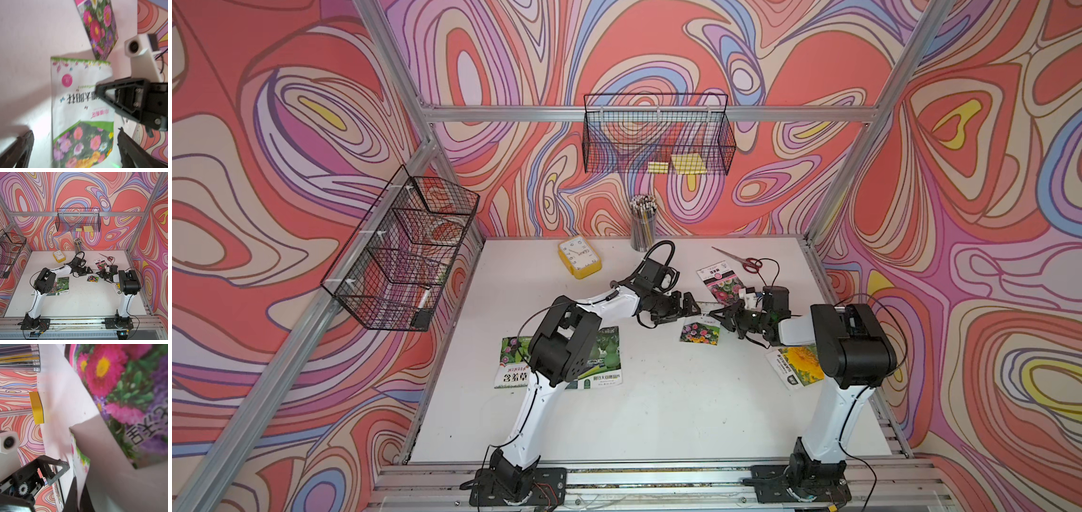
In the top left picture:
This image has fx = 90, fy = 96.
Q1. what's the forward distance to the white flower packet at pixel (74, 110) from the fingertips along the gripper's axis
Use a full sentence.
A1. Counting only the direction the gripper points, the white flower packet at pixel (74, 110) is ahead of the jaw tips by 0.038 m.

